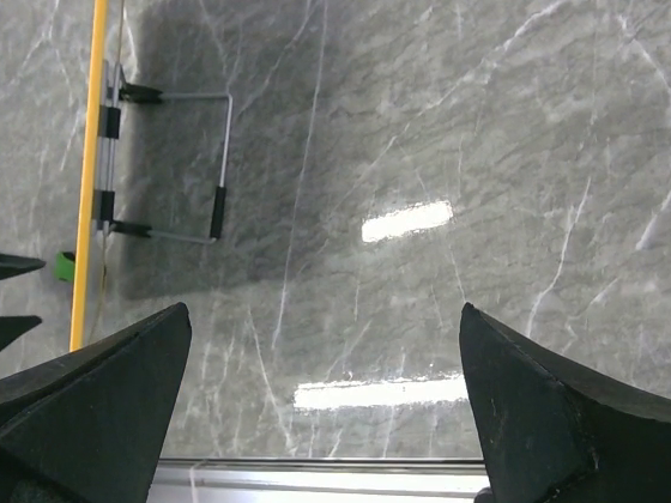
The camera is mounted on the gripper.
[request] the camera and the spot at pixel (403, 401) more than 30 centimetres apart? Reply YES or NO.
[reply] YES.
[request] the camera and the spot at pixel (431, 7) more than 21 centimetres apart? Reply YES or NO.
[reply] YES.
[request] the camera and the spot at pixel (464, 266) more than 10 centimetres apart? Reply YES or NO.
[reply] YES.
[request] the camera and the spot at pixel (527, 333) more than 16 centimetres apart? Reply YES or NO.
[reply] YES.
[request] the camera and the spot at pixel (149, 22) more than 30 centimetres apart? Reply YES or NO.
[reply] YES.
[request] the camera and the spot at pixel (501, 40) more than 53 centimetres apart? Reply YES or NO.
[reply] NO.
